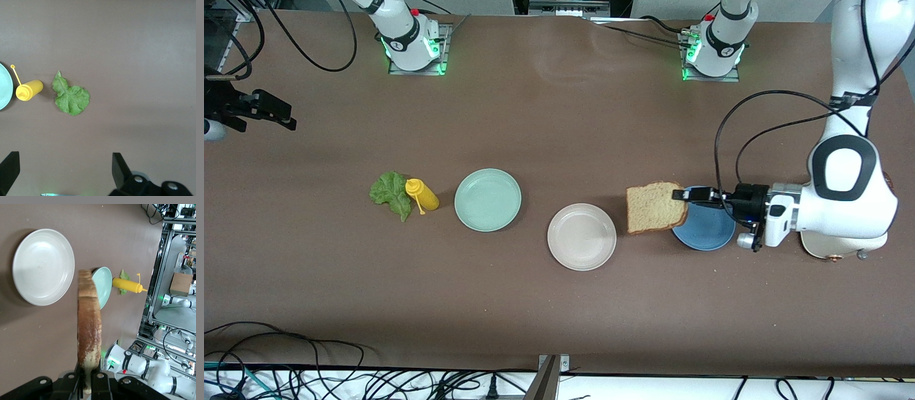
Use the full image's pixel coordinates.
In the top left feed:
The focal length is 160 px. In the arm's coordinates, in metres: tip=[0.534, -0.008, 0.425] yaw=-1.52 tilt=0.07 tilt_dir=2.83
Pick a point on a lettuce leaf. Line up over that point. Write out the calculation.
Lettuce leaf: pixel (70, 98)
Spot straight below the gripper: (76, 94)
Offset right in the picture ≈ -0.021 m
Offset up in the picture ≈ -0.014 m
Picture right, in the arm's axes = (cos(yaw), sin(yaw)) = (cos(-1.52), sin(-1.52)) = (0.051, -0.999)
Picture up, in the arm's axes = (-sin(yaw), cos(yaw)) = (0.999, 0.051)
Move = offset right · picture right + offset up · picture up = -0.021 · (0.051, -0.999) + (-0.014) · (0.999, 0.051) = (-0.015, 0.020) m
Target = tip + move = (0.534, -0.008) + (-0.015, 0.020) = (0.519, 0.012) m
Length of the move = √((-0.015)² + 0.020²) = 0.025 m
Lined up already (within 0.02 m)? 0.025 ≥ 0.02, so no
